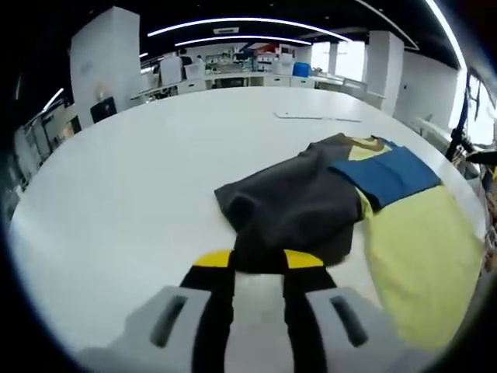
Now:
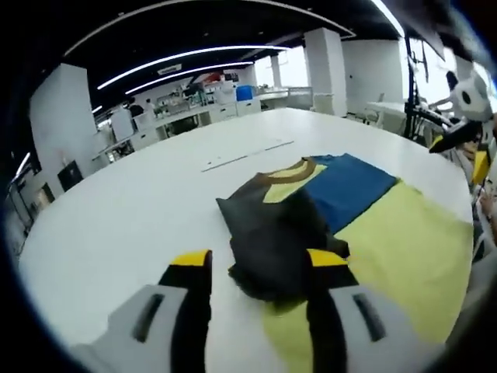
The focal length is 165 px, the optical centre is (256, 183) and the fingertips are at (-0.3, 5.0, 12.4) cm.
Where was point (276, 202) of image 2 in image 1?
[357, 160]
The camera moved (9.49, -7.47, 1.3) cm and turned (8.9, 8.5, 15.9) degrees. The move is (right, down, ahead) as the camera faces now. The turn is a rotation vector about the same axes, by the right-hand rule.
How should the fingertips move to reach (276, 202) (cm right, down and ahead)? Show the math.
Match in image 1: (357, 160)
Lens distortion: too large to triangulate
Estimated depth ≈ 25.3 cm
Right of the camera = (x - centre x) × depth / focal length = (276 - 256) × 25.3 / 165 = 3.1 cm
Down from the camera = (y - centre y) × depth / focal length = (202 - 183) × 25.3 / 165 = 2.9 cm
Offset = (right, down, depth) - fingertips = (3.1, 2.9, 25.3) - (-0.3, 5.0, 12.4) = (3.4, -2.1, 12.9) cm
Between the fingers? no
